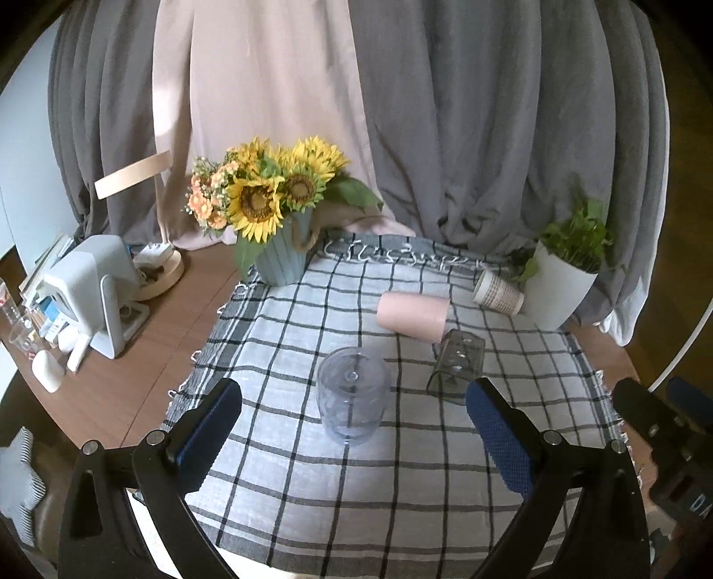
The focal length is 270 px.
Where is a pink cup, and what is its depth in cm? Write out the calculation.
Position in the image: (417, 316)
Edges: (377, 308), (444, 321)
Span in pixels = √((444 - 377)² + (321 - 308)²) = 68 px
Physical span ≈ 10.3 cm
Depth = focal length · physical span / span in pixels = 270 · 10.3 / 68 = 40.9 cm
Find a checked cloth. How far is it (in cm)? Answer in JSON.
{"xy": [417, 501], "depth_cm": 23.6}
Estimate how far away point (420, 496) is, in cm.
24.1
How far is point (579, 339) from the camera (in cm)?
43.4
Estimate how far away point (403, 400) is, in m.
0.341
